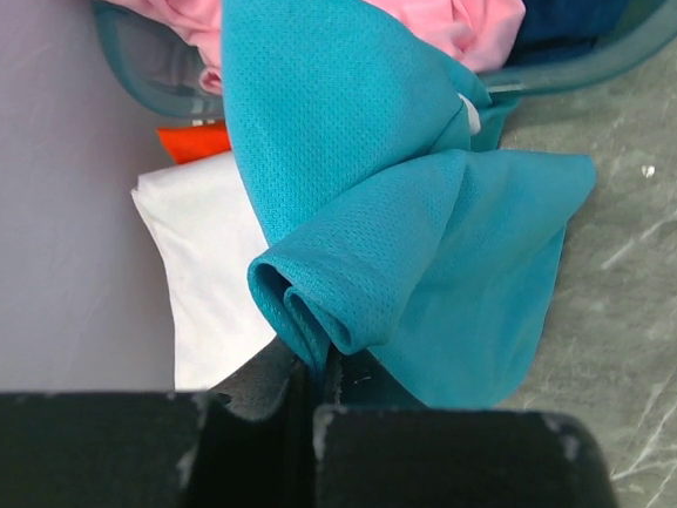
Does the surface at (667, 204) fall at a range of less than 600 millimetres from the camera?
A) No
B) Yes
Answer: B) Yes
What distance is the surface at (235, 188) from the camera at?
A) 164 millimetres
B) 320 millimetres
Answer: B) 320 millimetres
Quick one: depth of the surface at (491, 492)?
A) 15 millimetres
B) 29 millimetres
C) 7 millimetres
Answer: B) 29 millimetres
Which would the camera see as farther away: the surface at (553, 85) or the surface at (529, 400)?
A) the surface at (553, 85)
B) the surface at (529, 400)
Answer: B) the surface at (529, 400)
Let me know the depth of the surface at (569, 333).
A) 153 millimetres
B) 311 millimetres
Answer: B) 311 millimetres
